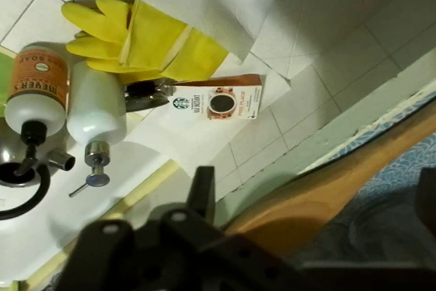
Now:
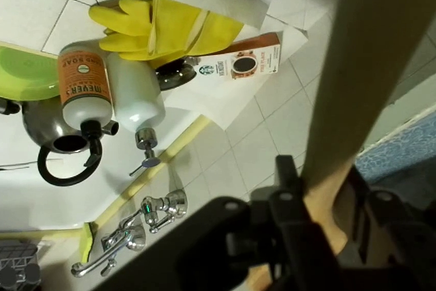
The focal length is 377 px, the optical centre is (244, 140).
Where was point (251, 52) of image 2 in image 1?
[231, 89]
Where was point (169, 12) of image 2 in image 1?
[148, 21]
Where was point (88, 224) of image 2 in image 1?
[17, 283]
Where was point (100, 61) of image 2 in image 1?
[64, 66]
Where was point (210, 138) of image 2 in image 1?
[174, 188]
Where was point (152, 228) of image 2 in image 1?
hidden
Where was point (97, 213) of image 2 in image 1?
[30, 269]
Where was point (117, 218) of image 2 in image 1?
[52, 275]
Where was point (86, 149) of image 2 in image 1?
[33, 184]
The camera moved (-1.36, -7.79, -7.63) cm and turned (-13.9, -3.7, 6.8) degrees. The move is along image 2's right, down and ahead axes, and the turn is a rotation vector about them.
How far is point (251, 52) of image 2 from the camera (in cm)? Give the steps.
Match in image 1: (231, 89)
Lens distortion: small
Corrected for the turn = (231, 89) rotated by (13.9, 3.7, -6.8) degrees = (243, -8)
Parallax in y = -8 - 52 = -60 px
Pixels from centre = -8 - 140 = -148 px
Depth = (focal length * move down - pixels from centre * move ahead) / parallax = (377 * (-7.79) - (-148) * (-7.63)) / (-60) = (-2936.83 - 1129.24) / (-60) = -4066.07 / (-60) = 67.8 cm
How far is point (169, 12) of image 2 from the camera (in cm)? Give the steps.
Match in image 1: (148, 21)
Lens distortion: small
Corrected for the turn = (148, 21) rotated by (13.9, 3.7, -6.8) degrees = (144, -74)
Parallax in y = -74 - 12 = -86 px
Pixels from centre = -74 - 140 = -214 px
Depth = (focal length * move down - pixels from centre * move ahead) / parallax = (377 * (-7.79) - (-214) * (-7.63)) / (-86) = (-2936.83 - 1632.82) / (-86) = -4569.65 / (-86) = 53.1 cm
